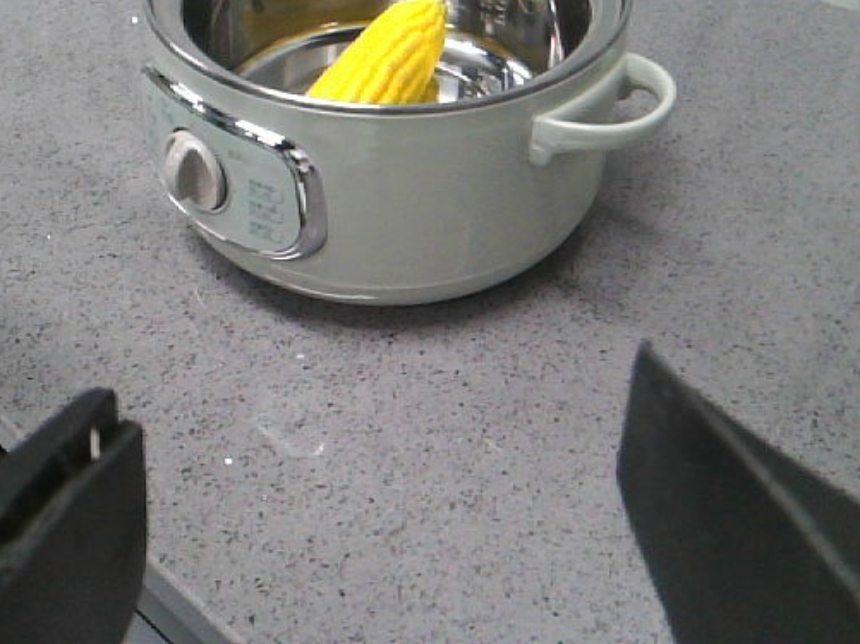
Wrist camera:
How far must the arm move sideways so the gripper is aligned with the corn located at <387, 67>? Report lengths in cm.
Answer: 0.8 cm right
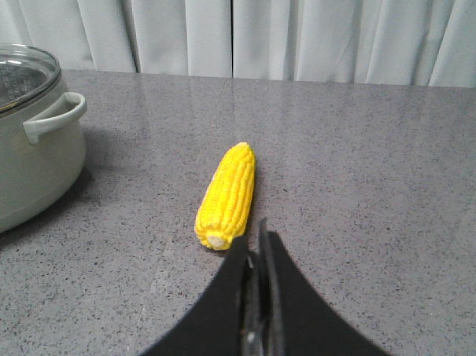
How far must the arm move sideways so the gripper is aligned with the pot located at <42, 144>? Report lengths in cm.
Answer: 21.2 cm left
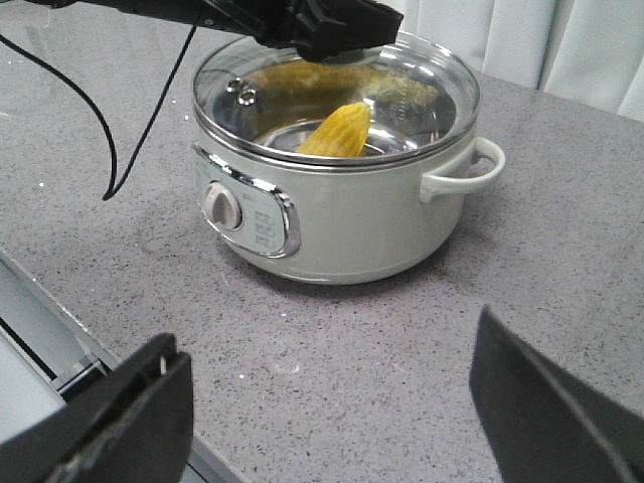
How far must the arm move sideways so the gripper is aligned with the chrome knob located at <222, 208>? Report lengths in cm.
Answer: 7.8 cm left
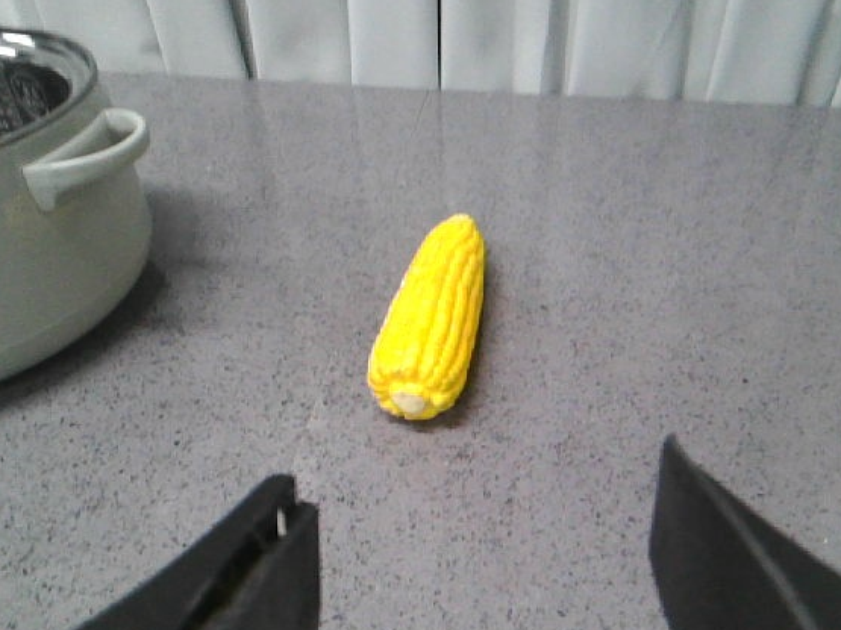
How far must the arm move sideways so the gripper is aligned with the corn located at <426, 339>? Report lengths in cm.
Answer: 2.5 cm left
